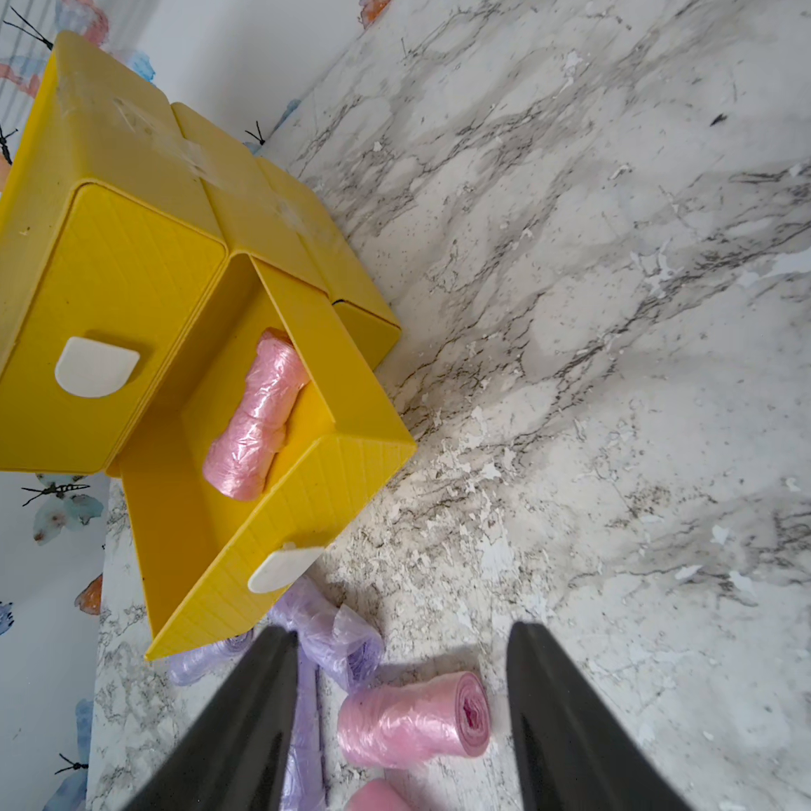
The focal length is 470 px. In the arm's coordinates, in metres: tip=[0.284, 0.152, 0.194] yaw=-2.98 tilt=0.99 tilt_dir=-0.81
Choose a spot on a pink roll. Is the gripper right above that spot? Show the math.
Pink roll: pixel (406, 725)
Spot straight below the gripper: (641, 591)
Gap right in the picture ≈ -0.126 m
Gap up in the picture ≈ -0.072 m
Picture right, in the arm's axes = (cos(yaw), sin(yaw)) = (cos(-2.98), sin(-2.98)) = (-0.987, -0.161)
Picture up, in the arm's axes = (-sin(yaw), cos(yaw)) = (0.161, -0.987)
Move = gap right * picture right + gap up * picture up = -0.126 * (-0.987, -0.161) + (-0.072) * (0.161, -0.987) = (0.113, 0.091) m
Goal = tip + move = (0.284, 0.152) + (0.113, 0.091) = (0.397, 0.243) m
Length of the move = sqrt(0.113^2 + 0.091^2) = 0.145 m
Lined up (within 0.02 m)? 0.145 >= 0.02, so no
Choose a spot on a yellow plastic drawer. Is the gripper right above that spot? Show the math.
Yellow plastic drawer: pixel (205, 537)
Spot straight below the gripper: (641, 591)
Gap right in the picture ≈ -0.249 m
Gap up in the picture ≈ 0.023 m
Picture right, in the arm's axes = (cos(yaw), sin(yaw)) = (cos(-2.98), sin(-2.98)) = (-0.987, -0.161)
Picture up, in the arm's axes = (-sin(yaw), cos(yaw)) = (0.161, -0.987)
Move = gap right * picture right + gap up * picture up = -0.249 * (-0.987, -0.161) + 0.023 * (0.161, -0.987) = (0.249, 0.017) m
Goal = tip + move = (0.284, 0.152) + (0.249, 0.017) = (0.533, 0.169) m
Length of the move = sqrt(0.249^2 + 0.017^2) = 0.250 m
Lined up (within 0.02 m)? 0.250 >= 0.02, so no
